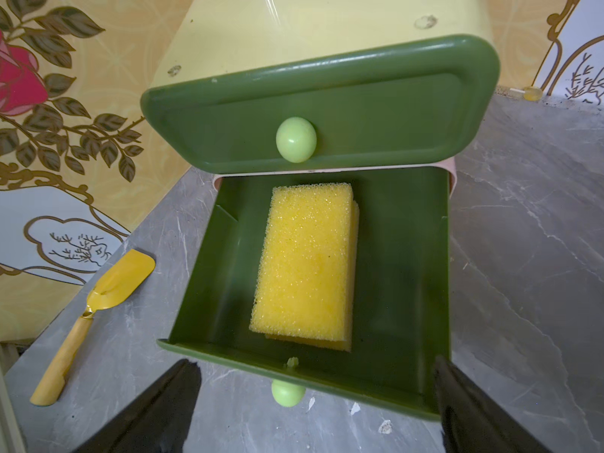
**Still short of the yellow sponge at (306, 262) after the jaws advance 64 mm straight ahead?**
Yes

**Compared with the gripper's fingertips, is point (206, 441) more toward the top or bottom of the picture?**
Bottom

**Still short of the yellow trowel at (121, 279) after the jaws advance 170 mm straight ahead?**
Yes

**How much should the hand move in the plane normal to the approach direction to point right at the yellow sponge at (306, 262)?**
2 mm left and 23 mm down

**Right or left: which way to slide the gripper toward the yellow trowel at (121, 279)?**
Left

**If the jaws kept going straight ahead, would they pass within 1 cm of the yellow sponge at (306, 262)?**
No

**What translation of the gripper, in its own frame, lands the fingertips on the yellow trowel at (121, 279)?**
268 mm left, 135 mm down and 229 mm forward

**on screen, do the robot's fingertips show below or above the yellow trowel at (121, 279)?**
Below

